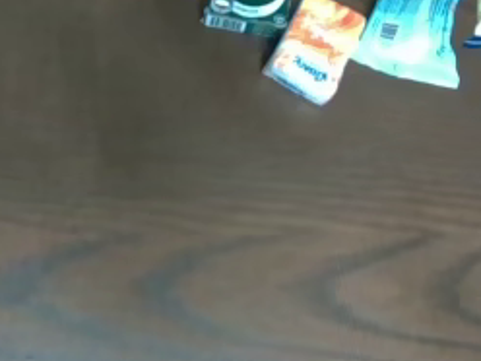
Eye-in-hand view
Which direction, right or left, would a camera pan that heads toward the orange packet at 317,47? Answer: right
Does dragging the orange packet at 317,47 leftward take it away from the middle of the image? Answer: no
